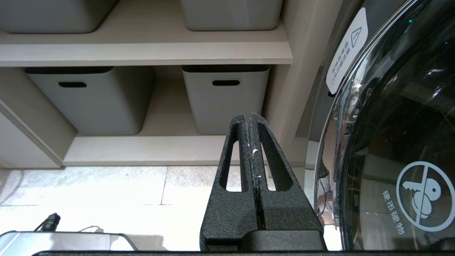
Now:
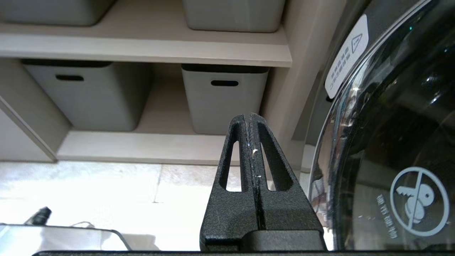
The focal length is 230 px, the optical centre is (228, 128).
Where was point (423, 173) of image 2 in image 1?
[429, 167]
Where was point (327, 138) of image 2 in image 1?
[331, 135]
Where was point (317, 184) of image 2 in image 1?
[322, 182]
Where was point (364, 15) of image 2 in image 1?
[363, 7]
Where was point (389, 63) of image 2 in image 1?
[390, 57]
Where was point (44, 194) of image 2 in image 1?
[53, 200]
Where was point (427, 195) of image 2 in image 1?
[434, 190]
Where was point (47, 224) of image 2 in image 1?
[57, 230]
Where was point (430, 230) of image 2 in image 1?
[438, 225]
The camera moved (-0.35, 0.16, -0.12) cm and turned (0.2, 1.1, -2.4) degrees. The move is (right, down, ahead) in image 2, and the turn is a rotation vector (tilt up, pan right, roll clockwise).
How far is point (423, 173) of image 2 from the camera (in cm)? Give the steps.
Match in image 1: (429, 167)
Lens distortion: small
Corrected for the turn = (429, 167) rotated by (-0.2, -1.1, 2.4) degrees = (420, 175)
Parallax in x = 420 - 423 = -3 px, too small to triangulate
Depth by eye ~ 17.7 cm
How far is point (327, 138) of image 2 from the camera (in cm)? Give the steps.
Match in image 1: (331, 135)
Lens distortion: small
Corrected for the turn = (331, 135) rotated by (-0.2, -1.1, 2.4) degrees = (325, 140)
Parallax in x = 325 - 327 = -2 px, too small to triangulate
Depth by eye ~ 28.8 cm
